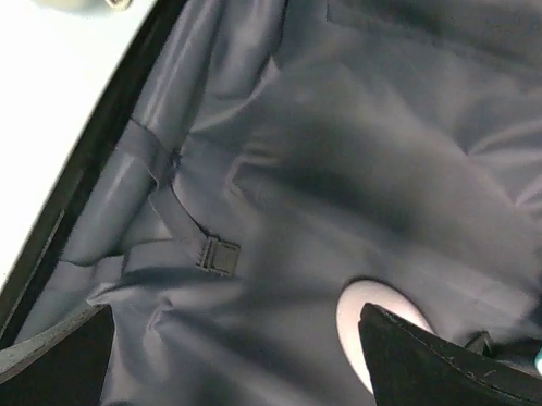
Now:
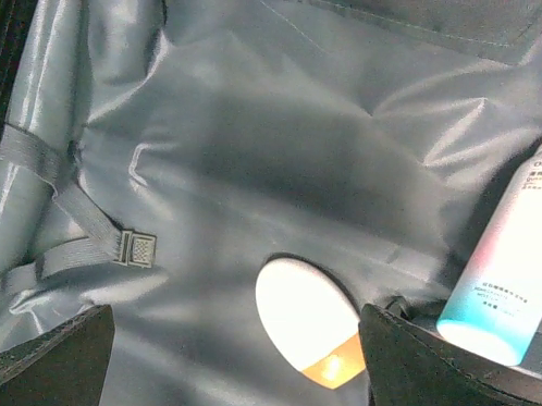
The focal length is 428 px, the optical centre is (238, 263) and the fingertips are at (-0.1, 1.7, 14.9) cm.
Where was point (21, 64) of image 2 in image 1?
[154, 68]
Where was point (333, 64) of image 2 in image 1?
[438, 102]
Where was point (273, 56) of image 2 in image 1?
[380, 90]
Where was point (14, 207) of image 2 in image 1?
[120, 197]
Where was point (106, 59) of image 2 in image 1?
[221, 75]
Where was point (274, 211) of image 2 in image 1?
[365, 234]
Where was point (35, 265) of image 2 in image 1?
[123, 258]
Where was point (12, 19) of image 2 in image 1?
[157, 25]
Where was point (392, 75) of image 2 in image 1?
[495, 117]
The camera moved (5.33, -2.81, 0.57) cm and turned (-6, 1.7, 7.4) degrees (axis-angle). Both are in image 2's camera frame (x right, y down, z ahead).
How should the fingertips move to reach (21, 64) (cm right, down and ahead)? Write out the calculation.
In image 1: (154, 68)
Lens distortion: small
Corrected for the turn = (154, 68) rotated by (6, -1.7, -7.4) degrees = (107, 24)
Disparity in x = 107 − 21 = 86 px
Pixels from centre = 107 − 238 = -131 px
Depth = (focal length × move right − pixels from centre × move ahead) / disparity = (428 × 5.33 − (-131) × 0.57) / 86 = (2281.24 − (-74.67)) / 86 = 2355.91 / 86 = 27.4 cm
Right of the camera ≈ -14.2 cm
Down from the camera ≈ -12.9 cm
Offset = (right, down, depth) − fingertips = (-14.2, -12.9, 27.4) − (-0.1, 1.7, 14.9) = (-14.1, -14.6, 12.5) cm
Between the fingers? no
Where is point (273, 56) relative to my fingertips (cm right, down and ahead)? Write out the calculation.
In image 1: (380, 90)
Lens distortion: small
Corrected for the turn = (380, 90) rotated by (6, -1.7, -7.4) degrees = (346, 20)
Disparity in x = 346 − 273 = 73 px
Pixels from centre = 346 − 238 = 108 px
Depth = (focal length × move right − pixels from centre × move ahead) / disparity = (428 × 5.33 − 108 × 0.57) / 73 = (2281.24 − 61.56) / 73 = 2219.68 / 73 = 30.4 cm
Right of the camera ≈ 2.5 cm
Down from the camera ≈ -14.9 cm
Offset = (right, down, depth) − fingertips = (2.5, -14.9, 30.4) − (-0.1, 1.7, 14.9) = (2.6, -16.6, 15.5) cm
Between the fingers? no
